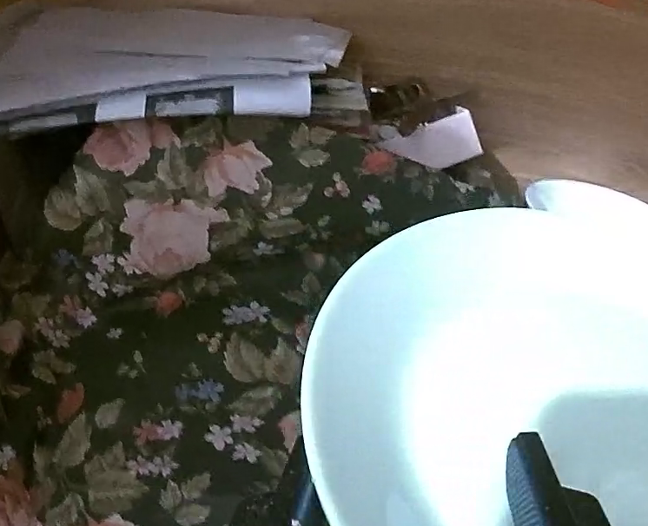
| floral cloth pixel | (116, 327) |
